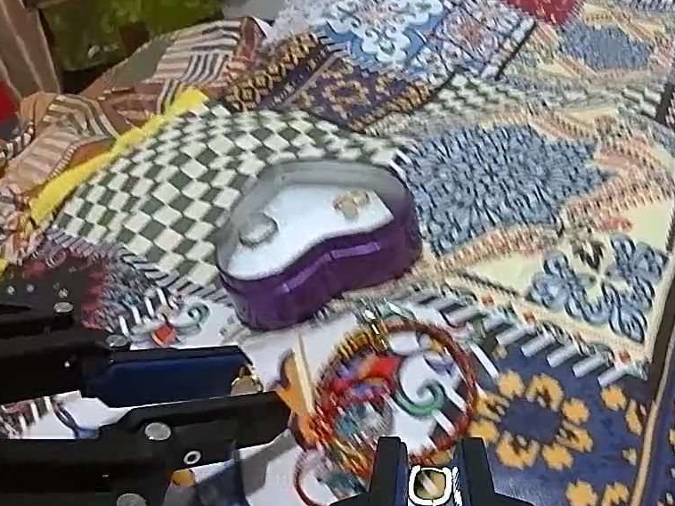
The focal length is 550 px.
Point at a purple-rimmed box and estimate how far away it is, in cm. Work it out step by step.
Location: (336, 257)
Edges: (219, 273), (406, 187)
Apparent size = sqrt((406 - 219)^2 + (273 - 187)^2) = 206 px
Physical size ≈ 10.0 cm
Distance = focal length * physical size / apparent size = 550 * 10.0 / 206 = 26.7 cm
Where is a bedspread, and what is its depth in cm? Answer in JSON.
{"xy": [667, 196], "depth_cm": 25.5}
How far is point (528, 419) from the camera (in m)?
0.180
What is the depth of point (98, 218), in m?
0.345
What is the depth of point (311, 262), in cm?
24.5
